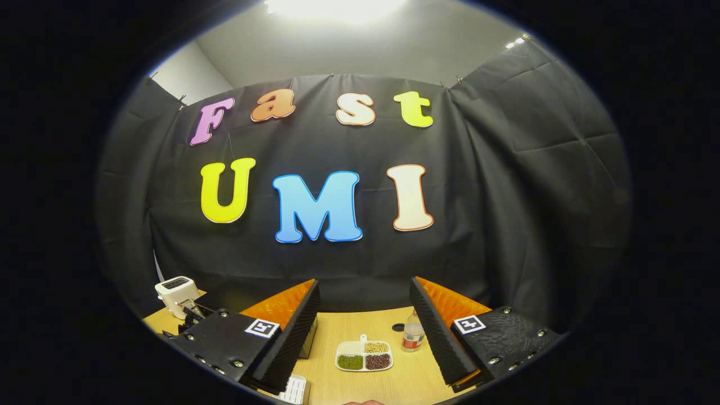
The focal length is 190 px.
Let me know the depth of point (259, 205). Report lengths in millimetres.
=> 636 millimeters
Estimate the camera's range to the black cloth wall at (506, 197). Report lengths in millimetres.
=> 553 millimeters
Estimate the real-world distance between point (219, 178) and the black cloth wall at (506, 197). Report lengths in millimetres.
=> 1215 millimeters
